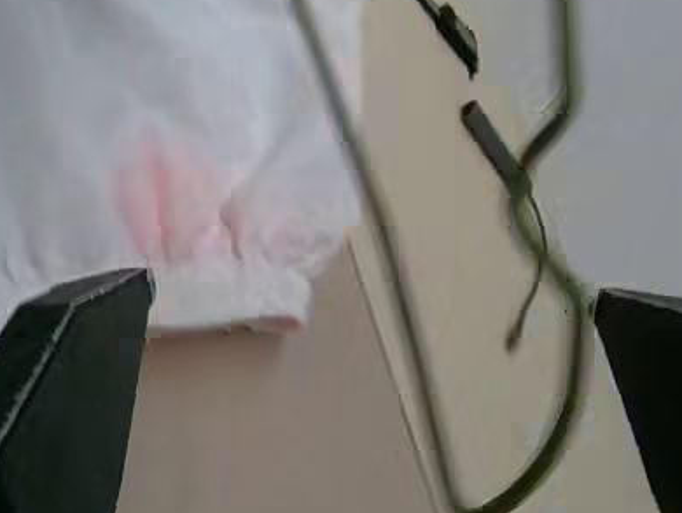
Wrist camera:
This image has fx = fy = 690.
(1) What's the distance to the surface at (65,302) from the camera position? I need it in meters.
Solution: 0.076 meters
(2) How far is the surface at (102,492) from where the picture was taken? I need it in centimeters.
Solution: 8.0 centimeters
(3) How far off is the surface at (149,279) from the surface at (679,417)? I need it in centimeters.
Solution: 7.9 centimeters
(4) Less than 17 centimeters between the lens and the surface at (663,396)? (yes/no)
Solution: yes
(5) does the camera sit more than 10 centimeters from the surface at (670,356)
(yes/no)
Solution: no
